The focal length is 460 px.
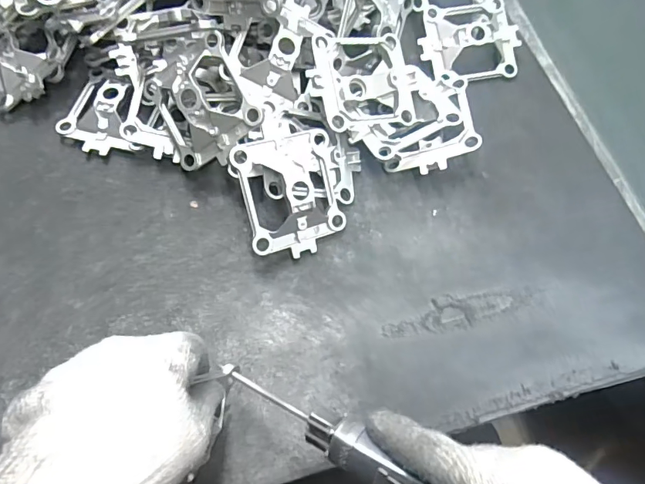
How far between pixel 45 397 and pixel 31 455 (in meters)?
0.031

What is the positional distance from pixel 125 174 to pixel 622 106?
1.872ft

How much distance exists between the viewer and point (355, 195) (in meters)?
0.482

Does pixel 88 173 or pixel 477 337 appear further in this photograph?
pixel 88 173

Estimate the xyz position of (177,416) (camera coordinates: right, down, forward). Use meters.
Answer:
(-0.081, 0.098, 0.258)

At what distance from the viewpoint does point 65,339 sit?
0.408 metres

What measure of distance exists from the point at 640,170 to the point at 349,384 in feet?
1.318

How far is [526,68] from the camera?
552mm

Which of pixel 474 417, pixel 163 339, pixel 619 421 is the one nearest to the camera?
pixel 163 339

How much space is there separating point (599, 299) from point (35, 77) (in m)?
0.609

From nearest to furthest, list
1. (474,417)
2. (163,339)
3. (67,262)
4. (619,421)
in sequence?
(163,339)
(474,417)
(67,262)
(619,421)

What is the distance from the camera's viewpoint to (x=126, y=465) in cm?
23.1

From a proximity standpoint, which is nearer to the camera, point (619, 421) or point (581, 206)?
point (581, 206)

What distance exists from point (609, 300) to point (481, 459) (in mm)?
269

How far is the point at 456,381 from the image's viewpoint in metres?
0.405

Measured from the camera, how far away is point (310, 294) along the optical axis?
43.7 centimetres

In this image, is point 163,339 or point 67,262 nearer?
point 163,339

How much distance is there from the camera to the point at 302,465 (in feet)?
1.221

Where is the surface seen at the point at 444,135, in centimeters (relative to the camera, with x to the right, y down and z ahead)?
(13.2, -11.6, 50.1)

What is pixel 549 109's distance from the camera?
0.528 metres

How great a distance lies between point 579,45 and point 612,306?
13.90 inches

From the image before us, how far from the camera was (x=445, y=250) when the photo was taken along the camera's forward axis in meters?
0.458

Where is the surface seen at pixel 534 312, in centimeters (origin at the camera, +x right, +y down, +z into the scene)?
(20.0, 6.7, 43.6)
